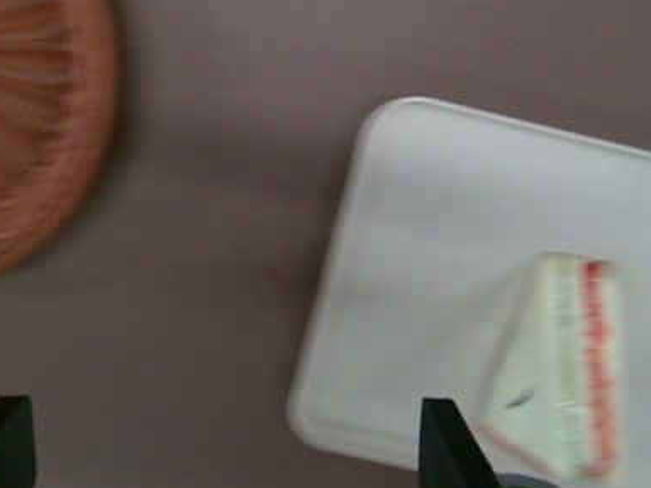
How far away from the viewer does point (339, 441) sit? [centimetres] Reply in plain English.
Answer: Looking through the camera, point (339, 441) is about 50.1cm away.
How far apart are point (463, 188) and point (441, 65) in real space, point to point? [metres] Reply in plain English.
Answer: The distance separating point (463, 188) and point (441, 65) is roughly 0.083m.
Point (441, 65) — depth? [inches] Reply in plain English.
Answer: The distance between the lens and point (441, 65) is 16.5in.
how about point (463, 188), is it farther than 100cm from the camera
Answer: Nope.
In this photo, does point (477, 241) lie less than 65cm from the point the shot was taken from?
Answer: Yep.
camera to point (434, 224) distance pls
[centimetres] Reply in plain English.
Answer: Relative to the camera, point (434, 224) sits at a depth of 45.1cm.
